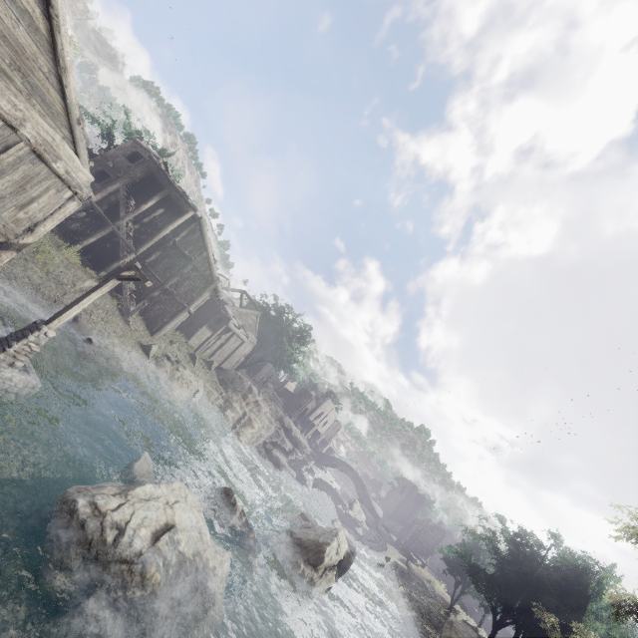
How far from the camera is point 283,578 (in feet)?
49.4

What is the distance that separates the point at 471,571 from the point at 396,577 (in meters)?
9.26

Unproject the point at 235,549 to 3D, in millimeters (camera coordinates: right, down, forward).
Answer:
(-3671, 10179, 14070)

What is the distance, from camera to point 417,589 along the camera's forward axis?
33750 mm

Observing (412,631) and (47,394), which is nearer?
(47,394)

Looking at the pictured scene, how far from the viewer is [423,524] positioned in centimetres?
5369

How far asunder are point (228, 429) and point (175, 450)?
12123 millimetres

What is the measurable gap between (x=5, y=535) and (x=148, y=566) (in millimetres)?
3208

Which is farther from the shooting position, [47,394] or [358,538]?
[358,538]

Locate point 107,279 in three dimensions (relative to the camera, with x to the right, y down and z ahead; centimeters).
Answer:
(-764, -142, 1150)

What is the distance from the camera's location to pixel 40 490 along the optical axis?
8.88 meters

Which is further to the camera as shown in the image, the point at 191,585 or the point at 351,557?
the point at 351,557

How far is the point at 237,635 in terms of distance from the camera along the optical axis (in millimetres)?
10781

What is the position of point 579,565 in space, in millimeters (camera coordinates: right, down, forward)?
(21247, 20109, 26000)

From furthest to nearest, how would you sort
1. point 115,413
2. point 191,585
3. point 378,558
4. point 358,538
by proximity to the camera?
point 358,538
point 378,558
point 115,413
point 191,585

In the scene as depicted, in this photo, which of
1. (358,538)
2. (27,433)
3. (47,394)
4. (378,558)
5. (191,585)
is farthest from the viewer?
(358,538)

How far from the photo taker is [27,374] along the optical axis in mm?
10672

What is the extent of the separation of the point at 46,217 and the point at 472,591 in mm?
47842

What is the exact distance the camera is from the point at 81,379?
14703mm

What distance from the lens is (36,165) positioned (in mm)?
9859

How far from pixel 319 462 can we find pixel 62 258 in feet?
170

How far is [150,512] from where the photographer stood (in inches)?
365

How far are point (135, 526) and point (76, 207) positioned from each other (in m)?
10.5
